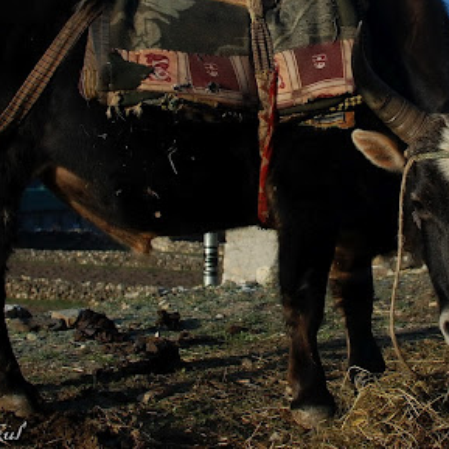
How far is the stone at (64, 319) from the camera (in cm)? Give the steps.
Edges: (49, 315), (80, 315)
Real span ≈ 23.6 cm
Span in the image = 80 - 49 = 31 px
Focal length ≈ 890 px
Depth = focal length · real span / span in the image = 890 · 23.6 / 31 = 677.5 cm
